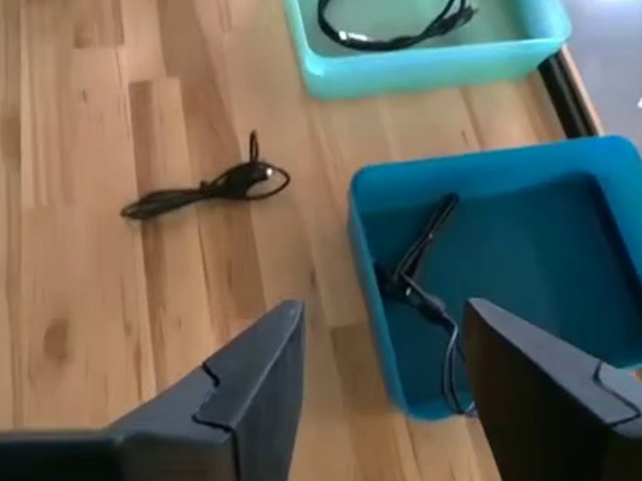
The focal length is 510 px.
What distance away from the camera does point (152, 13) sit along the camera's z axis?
490 millimetres

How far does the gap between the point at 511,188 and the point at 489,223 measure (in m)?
0.041

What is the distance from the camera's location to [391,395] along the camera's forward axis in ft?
1.225

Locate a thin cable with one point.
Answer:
(431, 305)

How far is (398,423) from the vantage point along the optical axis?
0.390 metres

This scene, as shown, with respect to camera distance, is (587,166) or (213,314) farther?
(587,166)

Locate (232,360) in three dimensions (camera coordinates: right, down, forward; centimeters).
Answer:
(-1.3, 1.8, 7.6)

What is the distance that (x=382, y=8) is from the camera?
523 mm

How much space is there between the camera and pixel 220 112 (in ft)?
1.518

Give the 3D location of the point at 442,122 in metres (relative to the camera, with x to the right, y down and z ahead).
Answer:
(0.118, -0.115, 0.489)

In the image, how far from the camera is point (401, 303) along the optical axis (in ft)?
1.370

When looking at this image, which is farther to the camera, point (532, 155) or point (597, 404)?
point (532, 155)

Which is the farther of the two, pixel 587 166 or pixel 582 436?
pixel 587 166

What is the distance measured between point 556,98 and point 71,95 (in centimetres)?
46.1

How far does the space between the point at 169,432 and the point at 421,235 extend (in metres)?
0.391

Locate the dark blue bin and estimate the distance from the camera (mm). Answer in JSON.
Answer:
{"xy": [568, 262], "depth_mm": 451}

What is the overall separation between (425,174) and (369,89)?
0.116m

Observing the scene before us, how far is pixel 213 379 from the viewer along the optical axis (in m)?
0.070

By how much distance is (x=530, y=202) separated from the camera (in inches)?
18.34
